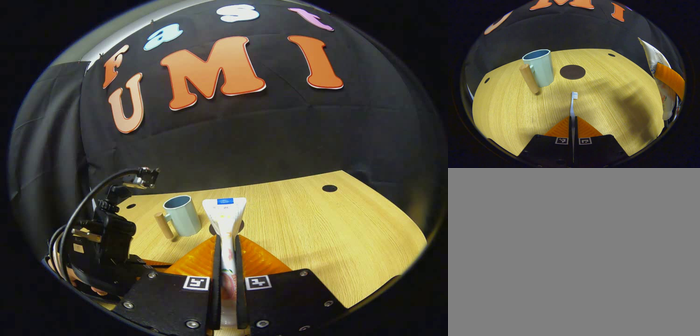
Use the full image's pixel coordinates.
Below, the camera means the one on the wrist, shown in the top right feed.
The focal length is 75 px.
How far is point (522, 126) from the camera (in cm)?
10.1
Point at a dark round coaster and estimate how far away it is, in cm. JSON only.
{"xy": [572, 72], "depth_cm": 21.0}
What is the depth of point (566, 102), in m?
0.14
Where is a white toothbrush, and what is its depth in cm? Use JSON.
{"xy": [572, 102], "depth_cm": 14.1}
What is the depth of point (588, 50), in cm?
34.9
